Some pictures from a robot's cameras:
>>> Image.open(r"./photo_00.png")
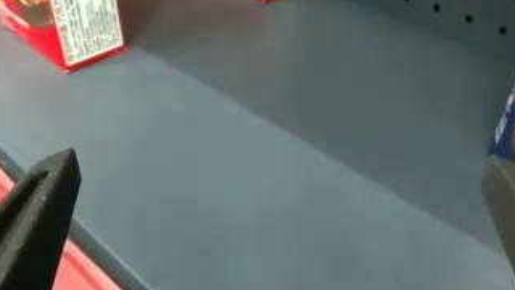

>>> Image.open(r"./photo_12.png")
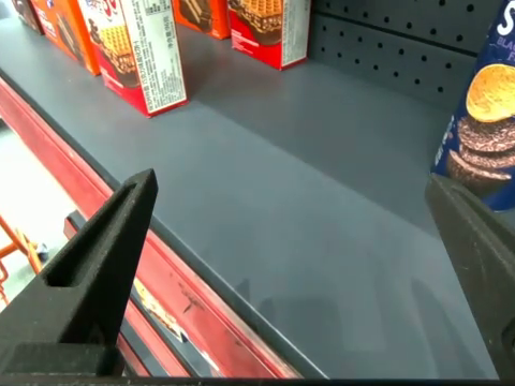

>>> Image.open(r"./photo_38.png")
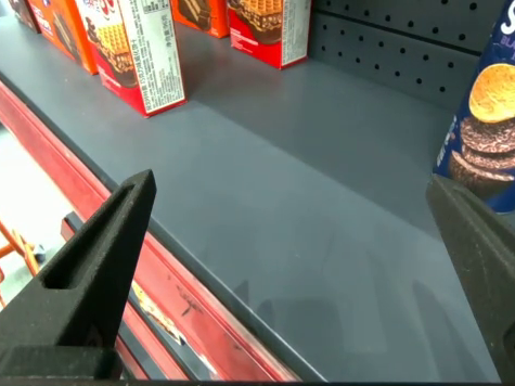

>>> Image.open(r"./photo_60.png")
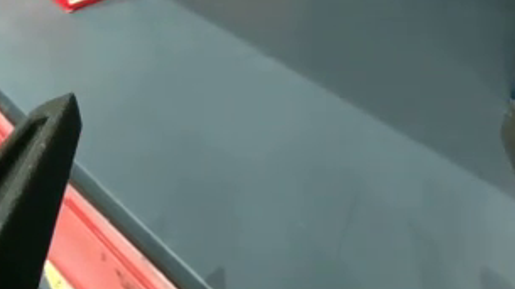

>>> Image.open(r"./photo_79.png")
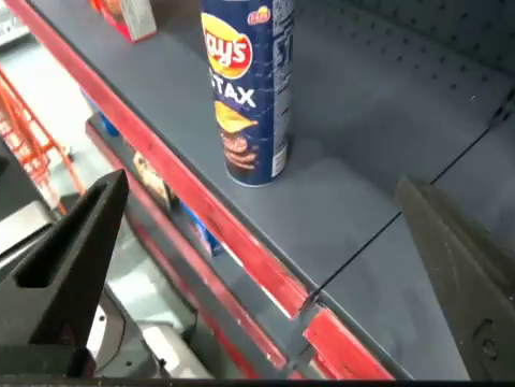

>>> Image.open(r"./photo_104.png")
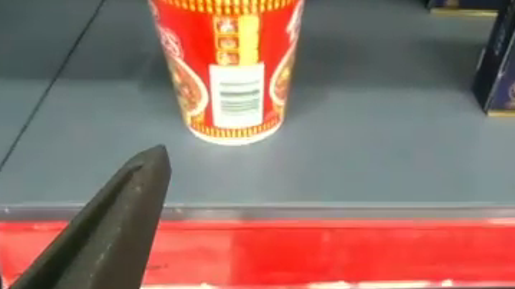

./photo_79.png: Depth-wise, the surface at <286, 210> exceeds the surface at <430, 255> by 25.3 cm.
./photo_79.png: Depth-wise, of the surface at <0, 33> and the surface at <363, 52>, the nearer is the surface at <363, 52>.
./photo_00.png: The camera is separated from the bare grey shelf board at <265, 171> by 28.7 cm.
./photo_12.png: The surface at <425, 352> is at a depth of 18.8 cm.
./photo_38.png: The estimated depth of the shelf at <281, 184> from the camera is 28.5 cm.
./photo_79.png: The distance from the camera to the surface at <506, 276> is 8.2 cm.
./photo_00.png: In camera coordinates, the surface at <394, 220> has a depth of 26.0 cm.
